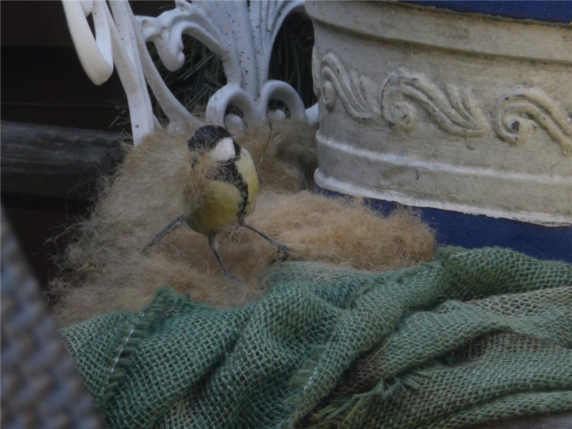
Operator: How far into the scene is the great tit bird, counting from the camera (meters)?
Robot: I'd estimate 0.674 metres.
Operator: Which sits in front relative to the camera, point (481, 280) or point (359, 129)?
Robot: Point (481, 280) is closer.
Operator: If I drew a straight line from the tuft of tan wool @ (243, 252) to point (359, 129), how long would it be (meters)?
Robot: 0.115 metres or so.
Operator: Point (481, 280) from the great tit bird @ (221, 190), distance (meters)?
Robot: Looks like 0.154 metres.
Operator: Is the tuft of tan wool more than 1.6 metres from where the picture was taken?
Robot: Nope.
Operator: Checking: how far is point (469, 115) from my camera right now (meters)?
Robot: Estimated at 0.710 metres.
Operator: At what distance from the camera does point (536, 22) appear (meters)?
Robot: Point (536, 22) sits about 0.676 metres away.
